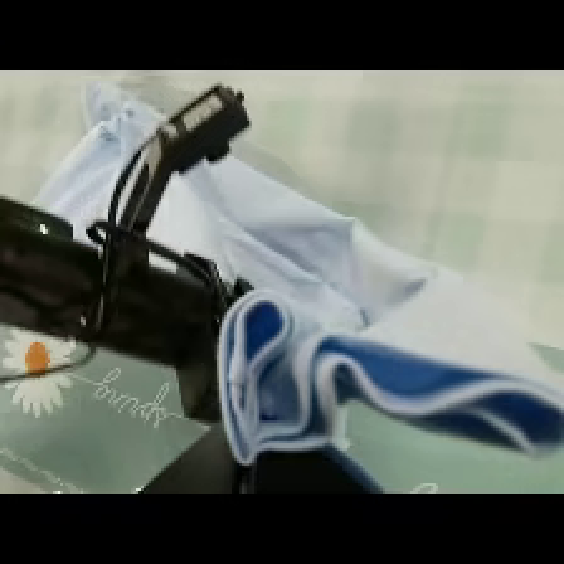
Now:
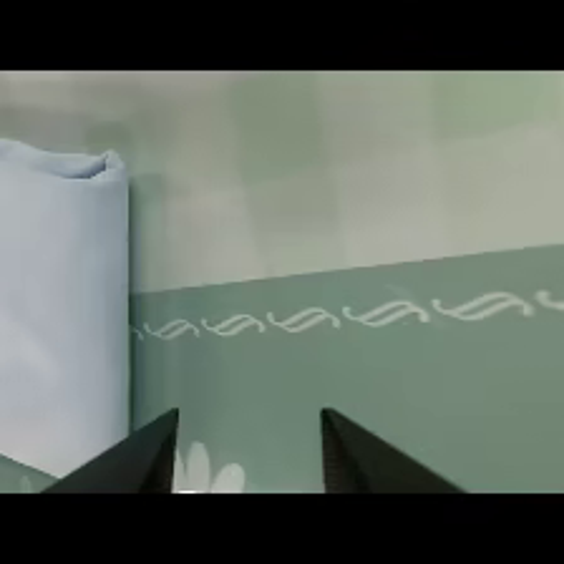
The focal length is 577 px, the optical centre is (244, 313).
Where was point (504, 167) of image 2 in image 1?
[560, 288]
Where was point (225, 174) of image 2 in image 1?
[399, 236]
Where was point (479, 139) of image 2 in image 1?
[552, 270]
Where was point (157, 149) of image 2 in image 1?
[362, 207]
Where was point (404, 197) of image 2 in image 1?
[499, 284]
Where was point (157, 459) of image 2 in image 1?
on the gripper
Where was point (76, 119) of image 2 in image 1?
[318, 172]
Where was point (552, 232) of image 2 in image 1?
out of view
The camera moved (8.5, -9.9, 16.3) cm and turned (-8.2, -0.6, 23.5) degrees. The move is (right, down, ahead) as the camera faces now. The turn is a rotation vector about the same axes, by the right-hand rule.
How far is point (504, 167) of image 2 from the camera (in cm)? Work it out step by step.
In image 1: (560, 288)
Lens distortion: small
With the camera's turn undone = (560, 288) rotated by (8.2, 0.6, -23.5) degrees = (524, 75)
Disparity in y = 75 - 167 = -92 px
Pixels from centre = 75 - 313 = -238 px
Depth = (focal length * move down - pixels from centre * move ahead) / disparity = (577 * (-9.9) - (-238) * 16.3) / (-92) = (-5712.3 - (-3879.4)) / (-92) = -1832.9 / (-92) = 19.9 cm
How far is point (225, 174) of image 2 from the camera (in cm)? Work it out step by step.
In image 1: (399, 236)
Lens distortion: small
With the camera's turn undone = (399, 236) rotated by (8.2, 0.6, -23.5) degrees = (349, 92)
Disparity in x = 349 - 225 = 124 px
Pixels from centre = 349 - 244 = 105 px
Depth = (focal length * move right - pixels from centre * move ahead) / disparity = (577 * 8.5 - 105 * 16.3) / 124 = (4904.5 - 1711.5) / 124 = 3193 / 124 = 25.8 cm
